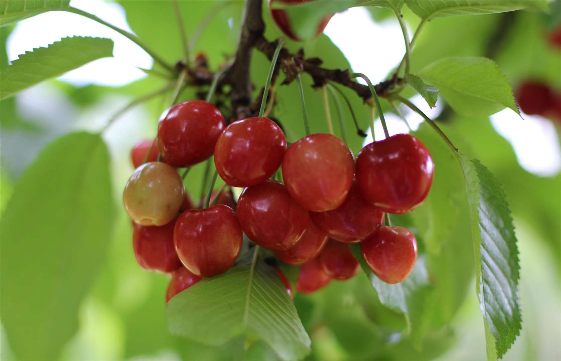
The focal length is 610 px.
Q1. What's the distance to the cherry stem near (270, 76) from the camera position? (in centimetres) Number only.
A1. 19.0

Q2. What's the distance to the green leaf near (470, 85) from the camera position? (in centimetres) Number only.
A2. 19.7

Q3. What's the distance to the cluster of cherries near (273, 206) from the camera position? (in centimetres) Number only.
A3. 17.7

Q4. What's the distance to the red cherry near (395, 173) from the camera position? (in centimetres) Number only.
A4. 16.9

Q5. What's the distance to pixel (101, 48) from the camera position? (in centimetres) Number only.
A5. 22.2

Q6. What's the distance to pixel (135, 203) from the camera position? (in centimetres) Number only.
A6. 19.4

